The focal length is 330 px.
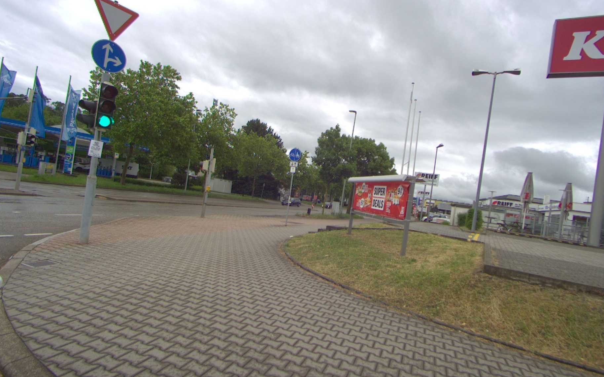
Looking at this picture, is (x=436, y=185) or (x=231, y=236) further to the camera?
(x=436, y=185)

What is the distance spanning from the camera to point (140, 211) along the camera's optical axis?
14817 mm

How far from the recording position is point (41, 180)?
26818 millimetres

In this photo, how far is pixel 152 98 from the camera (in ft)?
96.0

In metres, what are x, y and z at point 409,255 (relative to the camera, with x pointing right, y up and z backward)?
(2.36, -1.41, -7.08)

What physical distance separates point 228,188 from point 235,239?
61278 millimetres

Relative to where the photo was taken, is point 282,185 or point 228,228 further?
point 282,185

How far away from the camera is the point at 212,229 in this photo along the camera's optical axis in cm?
1075

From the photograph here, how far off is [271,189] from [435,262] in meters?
68.5

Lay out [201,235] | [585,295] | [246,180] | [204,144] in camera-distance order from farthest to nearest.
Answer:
[246,180], [204,144], [201,235], [585,295]

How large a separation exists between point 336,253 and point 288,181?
62.2m

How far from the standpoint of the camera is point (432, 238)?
8.92 m

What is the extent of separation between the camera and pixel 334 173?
87.9 feet

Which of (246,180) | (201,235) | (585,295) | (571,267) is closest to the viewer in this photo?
(585,295)

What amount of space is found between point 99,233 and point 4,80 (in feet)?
118

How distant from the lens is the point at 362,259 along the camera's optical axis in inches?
258

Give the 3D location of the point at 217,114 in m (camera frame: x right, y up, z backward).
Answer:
(-11.48, 9.68, -44.57)

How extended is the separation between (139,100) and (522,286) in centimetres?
3381

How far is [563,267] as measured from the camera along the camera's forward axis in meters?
6.66

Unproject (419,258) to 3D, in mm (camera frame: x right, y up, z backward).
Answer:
(2441, -1398, -6680)

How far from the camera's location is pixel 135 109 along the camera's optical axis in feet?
96.2

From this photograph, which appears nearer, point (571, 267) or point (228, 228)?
point (571, 267)

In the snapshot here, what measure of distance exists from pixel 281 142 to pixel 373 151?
140 feet
